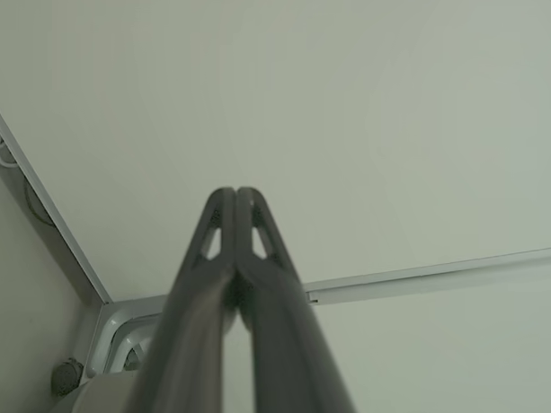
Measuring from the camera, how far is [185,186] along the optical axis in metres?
0.77

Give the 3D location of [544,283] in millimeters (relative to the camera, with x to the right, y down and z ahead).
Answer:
(549, 156, 947)

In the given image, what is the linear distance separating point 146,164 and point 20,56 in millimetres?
253

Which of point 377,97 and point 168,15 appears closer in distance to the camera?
point 168,15

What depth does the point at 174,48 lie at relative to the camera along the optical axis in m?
0.61

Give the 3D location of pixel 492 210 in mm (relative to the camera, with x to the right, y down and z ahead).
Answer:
(389, 6, 824)

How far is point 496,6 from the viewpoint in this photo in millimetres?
599

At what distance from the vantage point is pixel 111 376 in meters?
0.76

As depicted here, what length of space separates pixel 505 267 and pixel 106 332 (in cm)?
82.7

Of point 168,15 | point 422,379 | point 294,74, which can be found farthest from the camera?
point 422,379

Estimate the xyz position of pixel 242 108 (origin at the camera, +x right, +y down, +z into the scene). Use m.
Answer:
(-0.053, -0.154, 0.678)

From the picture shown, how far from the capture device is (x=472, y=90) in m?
0.68

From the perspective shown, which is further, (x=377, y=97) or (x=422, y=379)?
(x=422, y=379)

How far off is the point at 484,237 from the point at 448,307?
7.96 inches

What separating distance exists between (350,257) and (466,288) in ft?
0.87

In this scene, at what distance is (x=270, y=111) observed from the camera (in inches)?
26.93

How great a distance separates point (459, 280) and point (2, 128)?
0.90 metres

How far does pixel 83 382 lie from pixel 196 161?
478mm

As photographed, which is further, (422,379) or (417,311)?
(422,379)

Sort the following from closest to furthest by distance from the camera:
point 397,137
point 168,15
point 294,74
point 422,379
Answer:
point 168,15, point 294,74, point 397,137, point 422,379

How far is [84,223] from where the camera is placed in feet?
2.67

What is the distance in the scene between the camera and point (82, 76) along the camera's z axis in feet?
2.08

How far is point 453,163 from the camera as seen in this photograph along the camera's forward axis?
75.8cm
